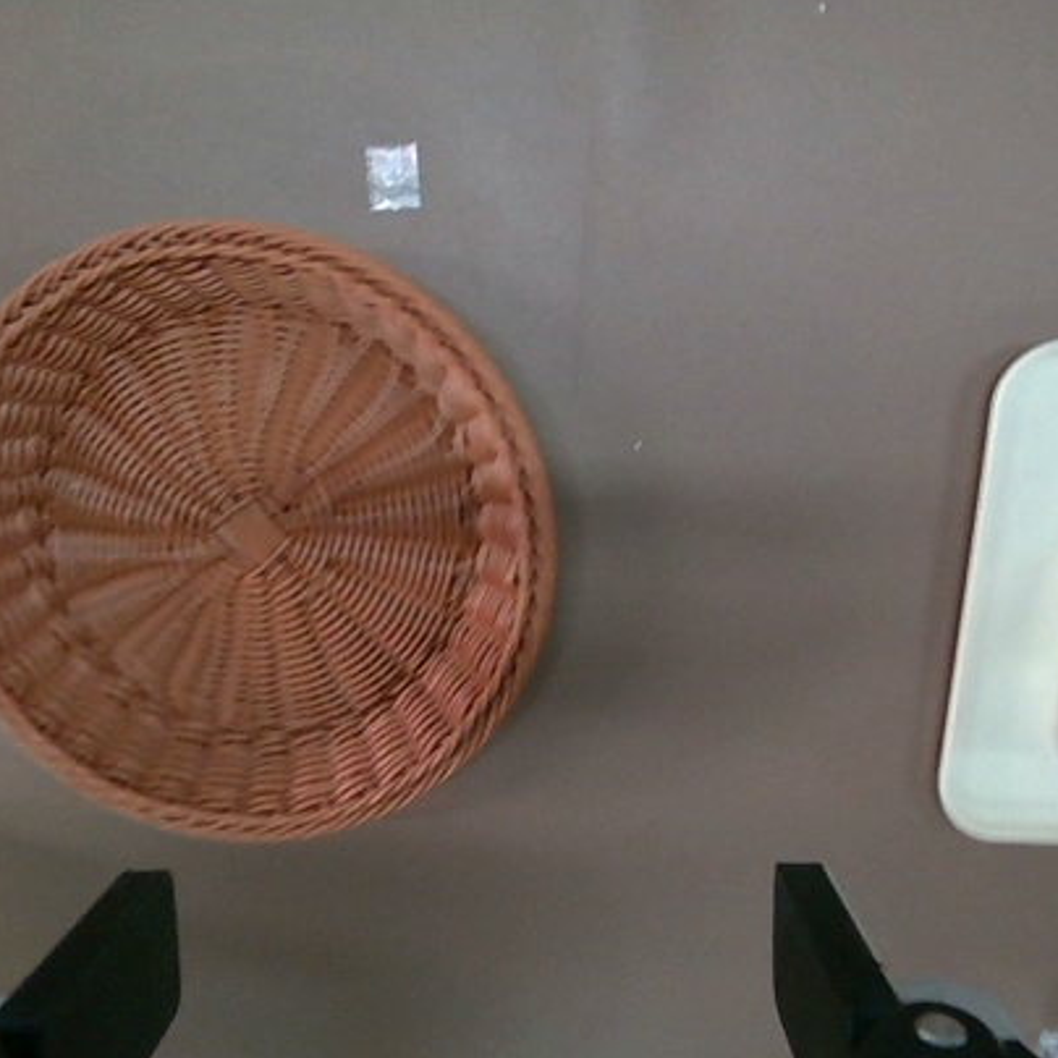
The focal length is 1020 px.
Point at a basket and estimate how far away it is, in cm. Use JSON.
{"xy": [237, 506], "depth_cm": 49.9}
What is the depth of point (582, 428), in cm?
50.9
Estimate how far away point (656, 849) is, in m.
0.56
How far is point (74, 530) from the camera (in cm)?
50.6
